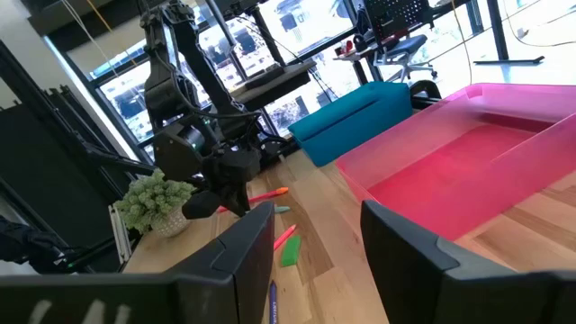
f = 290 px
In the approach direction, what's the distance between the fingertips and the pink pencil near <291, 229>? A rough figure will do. ~30 cm
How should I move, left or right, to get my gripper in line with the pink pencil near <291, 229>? left
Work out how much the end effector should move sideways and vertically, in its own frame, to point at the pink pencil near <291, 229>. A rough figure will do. 1 cm to the left, 21 cm down
